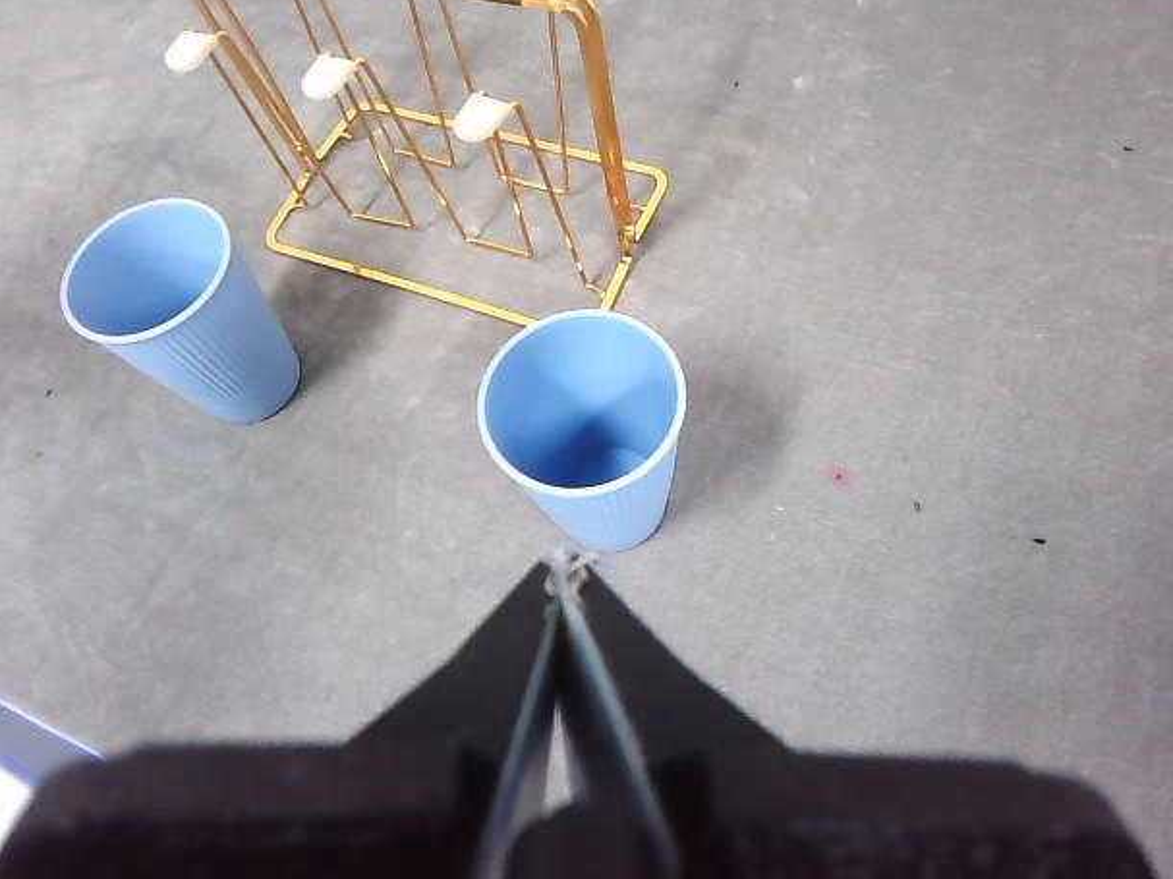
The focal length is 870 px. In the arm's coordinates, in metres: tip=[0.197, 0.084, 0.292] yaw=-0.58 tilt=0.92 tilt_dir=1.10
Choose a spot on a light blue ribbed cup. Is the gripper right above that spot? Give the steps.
Light blue ribbed cup: pixel (157, 284)
Spot straight below the gripper: (653, 833)
Error right in the image ≈ -0.248 m
Error up in the image ≈ 0.254 m
Image right, in the arm's axes = (cos(yaw), sin(yaw)) = (cos(-0.58), sin(-0.58)) = (0.836, -0.548)
Image up, in the arm's axes = (-sin(yaw), cos(yaw)) = (0.548, 0.836)
Move = error right × image right + error up × image up = -0.248 × (0.836, -0.548) + 0.254 × (0.548, 0.836) = (-0.068, 0.348) m
Goal = tip + move = (0.197, 0.084) + (-0.068, 0.348) = (0.129, 0.432) m
Distance to move = √((-0.068)² + 0.348²) = 0.355 m
Lined up (within 0.02 m)? 0.355 ≥ 0.02, so no
